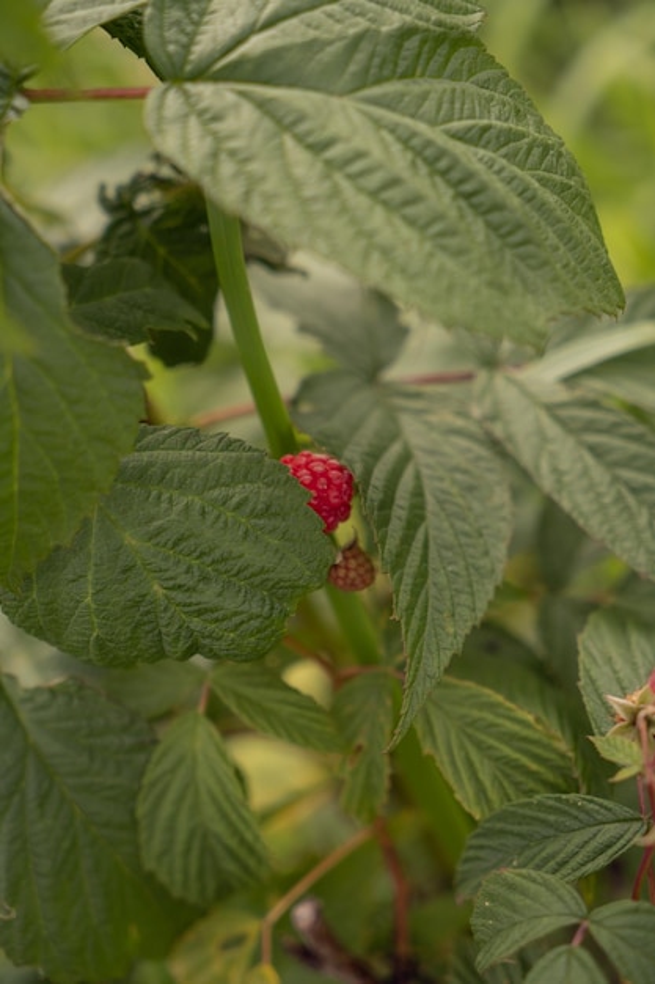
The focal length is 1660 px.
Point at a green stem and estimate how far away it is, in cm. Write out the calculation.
Position in the image: (248, 330)
Opposite edges: (208, 198), (283, 453)
Size in the image = sqrt((283 - 208)^2 + (453 - 198)^2) = 266 px
Real size ≈ 6.2 cm
Depth = focal length * real size / size in the image = 1660 * 6.2 / 266 = 38.7 cm
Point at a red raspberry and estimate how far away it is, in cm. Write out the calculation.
Position in the image: (322, 484)
Opposite edges: (300, 451), (344, 519)
Size in the image = sqrt((344 - 300)^2 + (519 - 451)^2) = 81 px
Real size ≈ 1.9 cm
Depth = focal length * real size / size in the image = 1660 * 1.9 / 81 = 38.9 cm
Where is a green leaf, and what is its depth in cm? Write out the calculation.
Position in the image: (420, 511)
Opposite edges: (379, 385), (461, 646)
Size in the image = sqrt((461 - 379)^2 + (646 - 385)^2) = 274 px
Real size ≈ 6.7 cm
Depth = focal length * real size / size in the image = 1660 * 6.7 / 274 = 40.6 cm
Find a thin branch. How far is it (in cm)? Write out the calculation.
Position in the image: (398, 892)
Opposite edges: (380, 818), (406, 962)
Size in the image = sqrt((406 - 380)^2 + (962 - 818)^2) = 146 px
Real size ≈ 4.4 cm
Depth = focal length * real size / size in the image = 1660 * 4.4 / 146 = 50.0 cm
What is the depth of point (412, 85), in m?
0.349
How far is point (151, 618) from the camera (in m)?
0.368
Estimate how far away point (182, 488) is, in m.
0.370
